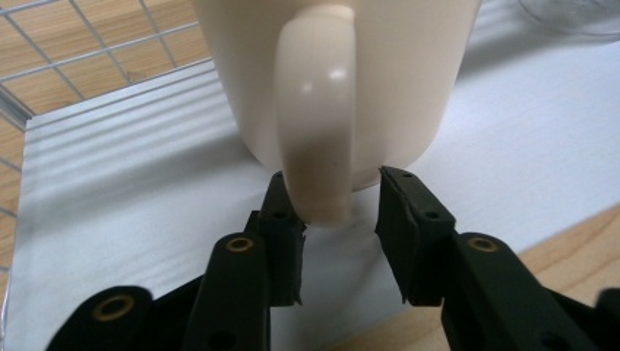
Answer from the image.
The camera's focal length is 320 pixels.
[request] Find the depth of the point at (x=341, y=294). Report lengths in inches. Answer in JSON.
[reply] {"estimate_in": 4.2}
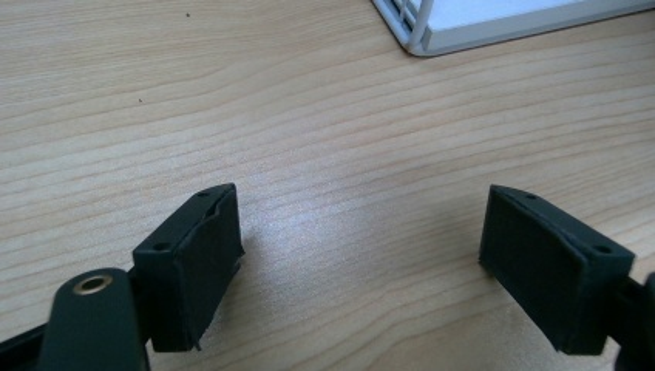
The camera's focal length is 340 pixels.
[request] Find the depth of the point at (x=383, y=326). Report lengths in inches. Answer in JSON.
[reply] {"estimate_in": 3.7}
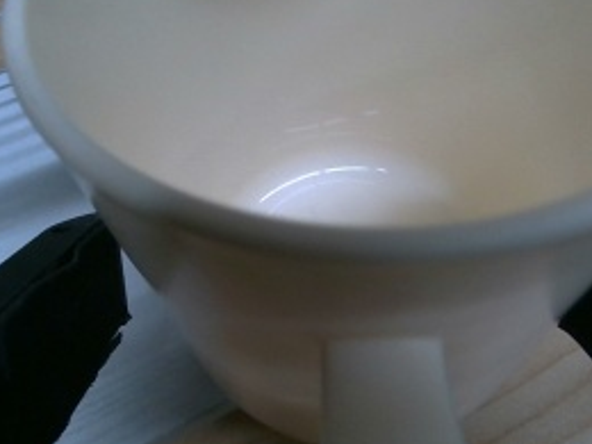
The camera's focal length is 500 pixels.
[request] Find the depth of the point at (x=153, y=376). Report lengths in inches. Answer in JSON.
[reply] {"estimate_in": 4.9}
